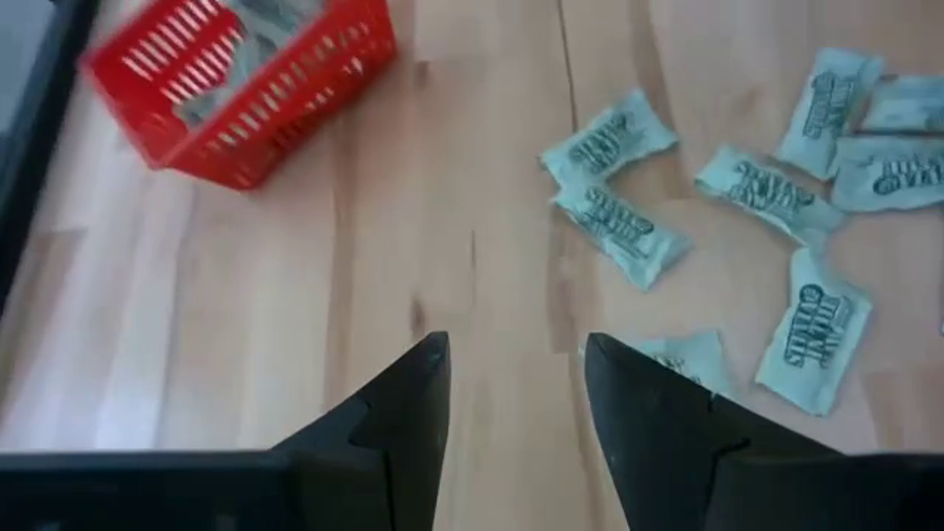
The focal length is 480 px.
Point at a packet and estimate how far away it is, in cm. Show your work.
Position in the image: (807, 356)
Edges: (794, 403), (834, 274)
Apparent size = √((834 − 794)² + (403 − 274)²) = 135 px
Physical size ≈ 5.2 cm
Distance = focal length × physical size / apparent size = 480 × 5.2 / 135 = 18.5 cm
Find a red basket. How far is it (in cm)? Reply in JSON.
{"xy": [162, 61], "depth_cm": 28.4}
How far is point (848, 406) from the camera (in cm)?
16.9
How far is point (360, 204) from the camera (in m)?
0.25
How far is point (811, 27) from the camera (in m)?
0.22
